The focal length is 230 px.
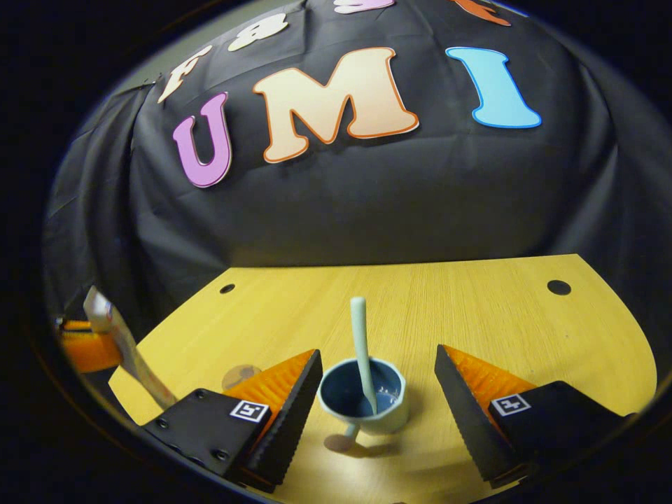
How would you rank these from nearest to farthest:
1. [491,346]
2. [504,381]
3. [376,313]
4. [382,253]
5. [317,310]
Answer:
[504,381] → [491,346] → [376,313] → [317,310] → [382,253]

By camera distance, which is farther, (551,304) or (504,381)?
(551,304)

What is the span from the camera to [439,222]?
0.443 metres

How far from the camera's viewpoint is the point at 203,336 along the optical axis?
41.4 cm

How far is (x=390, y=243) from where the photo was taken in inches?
19.97

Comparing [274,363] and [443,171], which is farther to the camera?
[443,171]

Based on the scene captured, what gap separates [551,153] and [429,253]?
0.412m

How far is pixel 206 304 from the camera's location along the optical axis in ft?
1.839

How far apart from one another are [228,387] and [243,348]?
0.336 feet

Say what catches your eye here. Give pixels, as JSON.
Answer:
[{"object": "toothbrush", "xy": [361, 350]}, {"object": "cup", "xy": [363, 400]}]

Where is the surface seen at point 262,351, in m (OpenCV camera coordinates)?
(-0.136, 0.191, 0.340)

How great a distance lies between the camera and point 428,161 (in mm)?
392

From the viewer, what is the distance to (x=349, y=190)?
1.575 ft

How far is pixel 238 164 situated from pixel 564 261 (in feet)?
2.868

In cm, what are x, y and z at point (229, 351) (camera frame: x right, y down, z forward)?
(-21.4, 20.6, 35.4)

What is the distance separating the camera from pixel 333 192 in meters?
0.496

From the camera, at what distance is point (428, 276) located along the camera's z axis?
1.416 ft

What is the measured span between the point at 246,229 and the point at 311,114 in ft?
1.316
